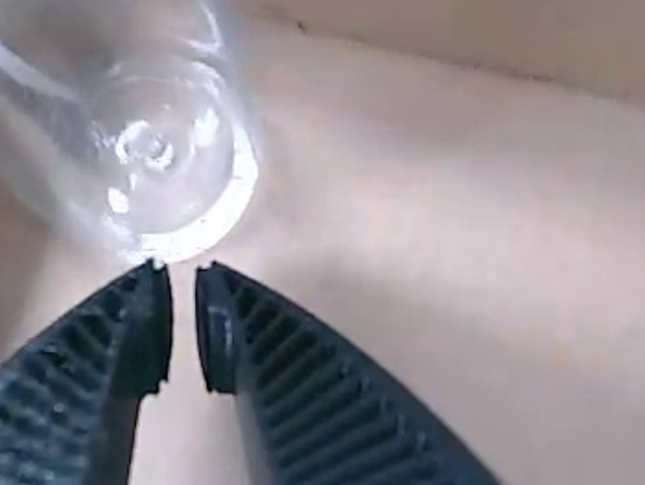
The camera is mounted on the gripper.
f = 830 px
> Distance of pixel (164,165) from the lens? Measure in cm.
15.0 cm
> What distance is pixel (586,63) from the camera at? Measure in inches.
5.6 in
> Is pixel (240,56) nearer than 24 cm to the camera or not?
yes
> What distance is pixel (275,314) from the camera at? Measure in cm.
11.8 cm
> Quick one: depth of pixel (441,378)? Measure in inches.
5.6 in
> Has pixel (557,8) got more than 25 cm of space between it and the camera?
no
